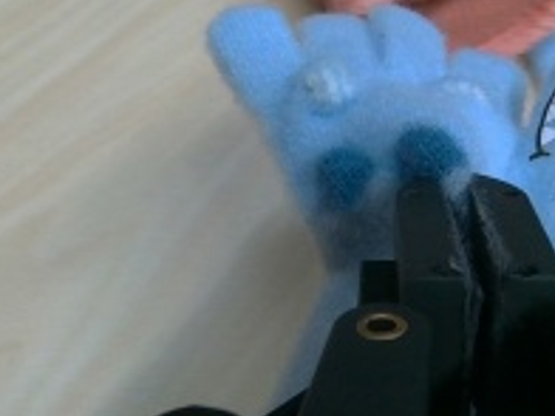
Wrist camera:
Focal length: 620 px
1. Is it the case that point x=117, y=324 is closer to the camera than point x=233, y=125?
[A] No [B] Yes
[B]
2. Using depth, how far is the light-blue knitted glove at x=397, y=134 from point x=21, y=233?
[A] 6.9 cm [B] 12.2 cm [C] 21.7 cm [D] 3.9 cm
[B]
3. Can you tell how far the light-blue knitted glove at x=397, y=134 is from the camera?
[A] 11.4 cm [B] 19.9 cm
[A]
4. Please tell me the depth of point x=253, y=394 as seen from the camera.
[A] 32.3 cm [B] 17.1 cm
[B]
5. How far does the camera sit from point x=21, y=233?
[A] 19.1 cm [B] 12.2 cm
[A]
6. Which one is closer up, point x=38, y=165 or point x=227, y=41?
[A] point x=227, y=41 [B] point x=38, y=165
[A]
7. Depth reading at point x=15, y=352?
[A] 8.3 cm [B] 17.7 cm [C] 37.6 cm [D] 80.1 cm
[B]
